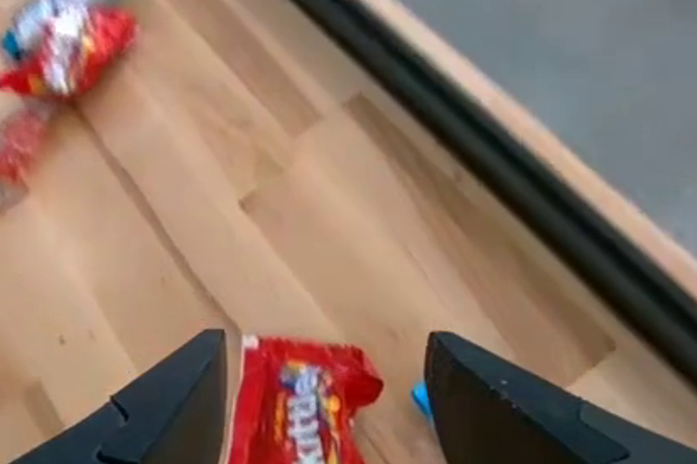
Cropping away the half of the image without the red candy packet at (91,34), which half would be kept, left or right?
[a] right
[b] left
b
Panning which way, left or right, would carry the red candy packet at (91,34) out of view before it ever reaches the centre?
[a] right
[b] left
a
